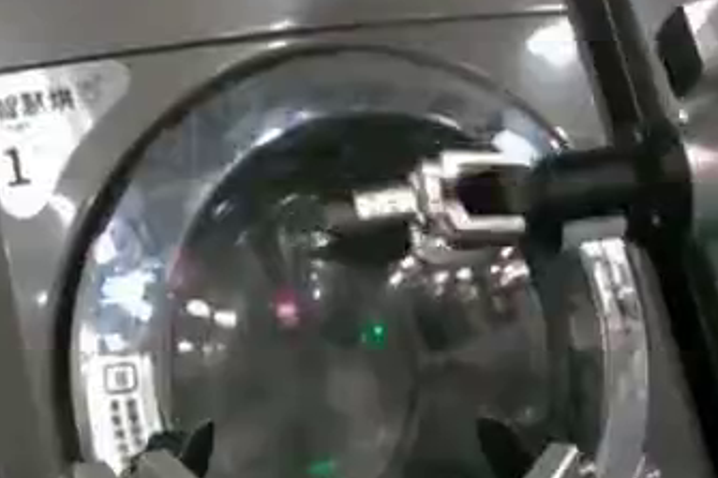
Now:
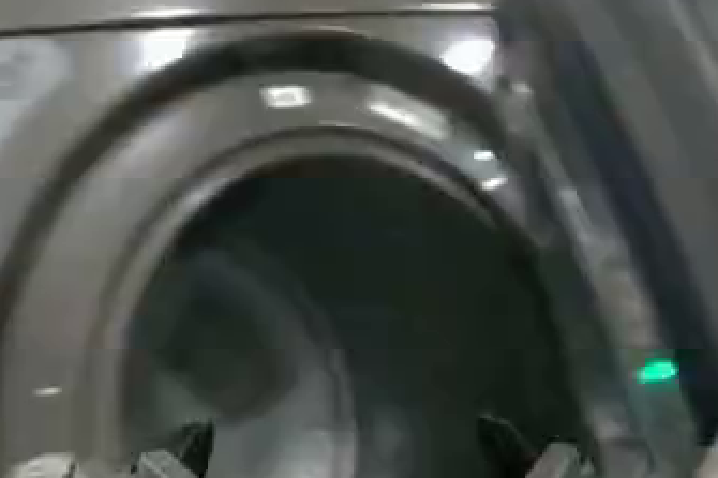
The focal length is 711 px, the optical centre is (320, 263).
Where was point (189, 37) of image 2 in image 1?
[237, 52]
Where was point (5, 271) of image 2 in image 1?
[83, 232]
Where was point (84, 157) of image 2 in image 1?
[144, 149]
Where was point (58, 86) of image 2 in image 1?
[126, 96]
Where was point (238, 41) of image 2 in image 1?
[271, 52]
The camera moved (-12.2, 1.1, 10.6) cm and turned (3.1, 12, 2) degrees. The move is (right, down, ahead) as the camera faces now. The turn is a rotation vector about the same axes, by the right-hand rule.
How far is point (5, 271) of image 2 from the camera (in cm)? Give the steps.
Match in image 1: (83, 232)
Lens distortion: small
Without the rotation = (83, 232) rotated by (-3.1, -12, -2) degrees = (-98, 281)
Disparity in x = -98 - 5 = -103 px
Pixels from centre = -98 - 320 = -418 px
Depth = (focal length × move right - pixels from centre × move ahead) / disparity = (711 × (-12.2) - (-418) × 10.6) / (-103) = (-8674.2 - (-4430.8)) / (-103) = -4243.4 / (-103) = 41.2 cm
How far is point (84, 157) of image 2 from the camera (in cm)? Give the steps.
Match in image 1: (144, 149)
Lens distortion: small
Without the rotation = (144, 149) rotated by (-3.1, -12, -2) degrees = (-27, 190)
Disparity in x = -27 - 84 = -111 px
Pixels from centre = -27 - 320 = -347 px
Depth = (focal length × move right - pixels from centre × move ahead) / disparity = (711 × (-12.2) - (-347) × 10.6) / (-111) = (-8674.2 - (-3678.2)) / (-111) = -4996 / (-111) = 45.0 cm
